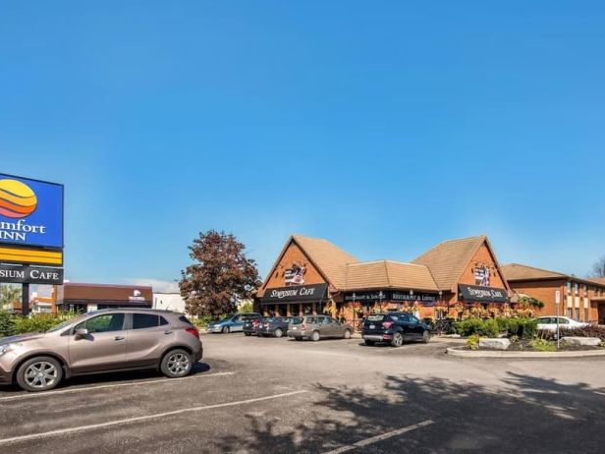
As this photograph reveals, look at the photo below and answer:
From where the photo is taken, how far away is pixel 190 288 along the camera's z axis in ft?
150

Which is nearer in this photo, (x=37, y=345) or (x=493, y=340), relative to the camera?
(x=37, y=345)

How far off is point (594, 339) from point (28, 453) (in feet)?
63.4

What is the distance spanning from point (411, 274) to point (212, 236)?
60.8ft

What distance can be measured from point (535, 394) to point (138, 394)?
25.5 feet

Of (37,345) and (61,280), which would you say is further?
(61,280)

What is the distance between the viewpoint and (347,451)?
244 inches

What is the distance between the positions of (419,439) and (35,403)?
6.80 m

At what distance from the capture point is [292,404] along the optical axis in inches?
351

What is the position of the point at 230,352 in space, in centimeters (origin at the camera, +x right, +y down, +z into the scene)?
(-278, 485, 1985)

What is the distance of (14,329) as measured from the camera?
16208 mm

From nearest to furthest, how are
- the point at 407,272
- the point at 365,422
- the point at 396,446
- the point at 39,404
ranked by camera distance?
the point at 396,446, the point at 365,422, the point at 39,404, the point at 407,272

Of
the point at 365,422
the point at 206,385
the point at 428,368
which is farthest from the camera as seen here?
the point at 428,368

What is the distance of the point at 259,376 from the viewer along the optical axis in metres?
12.2

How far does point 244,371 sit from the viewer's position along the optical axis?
13.2m

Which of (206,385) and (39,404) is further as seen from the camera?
(206,385)

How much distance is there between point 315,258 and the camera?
39831 mm

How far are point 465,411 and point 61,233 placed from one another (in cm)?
1829

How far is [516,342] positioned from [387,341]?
17.6 feet

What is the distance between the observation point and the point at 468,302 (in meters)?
39.6

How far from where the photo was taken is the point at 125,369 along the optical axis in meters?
11.3

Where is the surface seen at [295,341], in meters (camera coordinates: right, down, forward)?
(-0.38, 6.16, 27.48)

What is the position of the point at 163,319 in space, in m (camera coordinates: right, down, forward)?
(-3.24, 2.18, 12.07)
